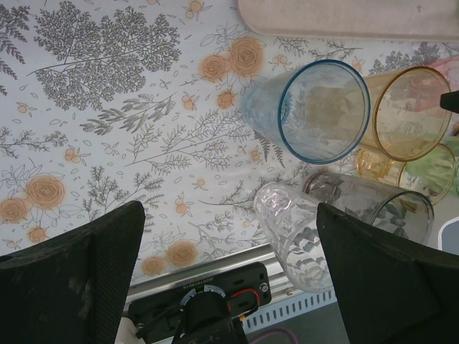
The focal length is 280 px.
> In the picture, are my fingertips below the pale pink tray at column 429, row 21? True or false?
True
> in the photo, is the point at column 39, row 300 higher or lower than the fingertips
Lower
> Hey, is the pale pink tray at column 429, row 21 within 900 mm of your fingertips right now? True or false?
True
